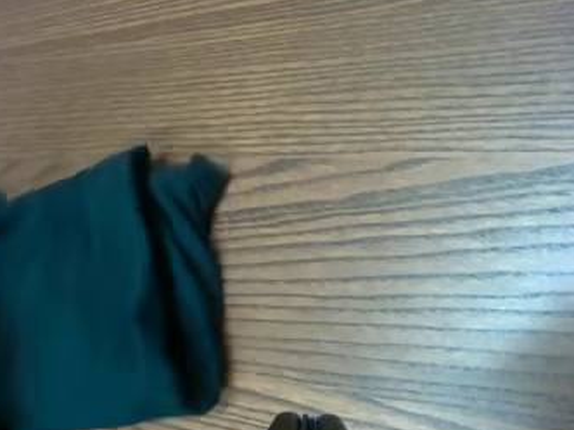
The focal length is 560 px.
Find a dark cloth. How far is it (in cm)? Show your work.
Location: (63, 282)
Opposite edges: (50, 185), (92, 427)
Apparent size = sqrt((92 - 50)^2 + (427 - 185)^2) = 246 px
Physical size ≈ 16.3 cm
Depth = focal length * physical size / apparent size = 560 * 16.3 / 246 = 37.1 cm
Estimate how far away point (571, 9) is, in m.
0.254
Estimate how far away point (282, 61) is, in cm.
32.0
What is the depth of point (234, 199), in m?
0.324
